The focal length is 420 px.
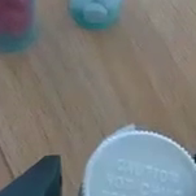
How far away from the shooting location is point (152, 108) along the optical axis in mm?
165

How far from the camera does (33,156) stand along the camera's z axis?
0.496 ft

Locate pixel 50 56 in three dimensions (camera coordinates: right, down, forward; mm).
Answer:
(-19, -17, 170)

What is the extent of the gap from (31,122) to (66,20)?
50 mm

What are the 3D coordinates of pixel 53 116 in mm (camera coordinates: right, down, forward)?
(-17, 7, 159)

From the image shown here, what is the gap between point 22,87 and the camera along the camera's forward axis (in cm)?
16.3

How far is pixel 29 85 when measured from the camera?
16.4cm

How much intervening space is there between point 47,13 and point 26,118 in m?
0.050

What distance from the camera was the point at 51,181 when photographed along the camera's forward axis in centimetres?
8.7

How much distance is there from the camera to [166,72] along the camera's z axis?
17.4 cm

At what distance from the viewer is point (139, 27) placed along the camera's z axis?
0.597 ft

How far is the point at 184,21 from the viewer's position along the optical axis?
18.7 cm

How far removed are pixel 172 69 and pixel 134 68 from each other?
0.016m
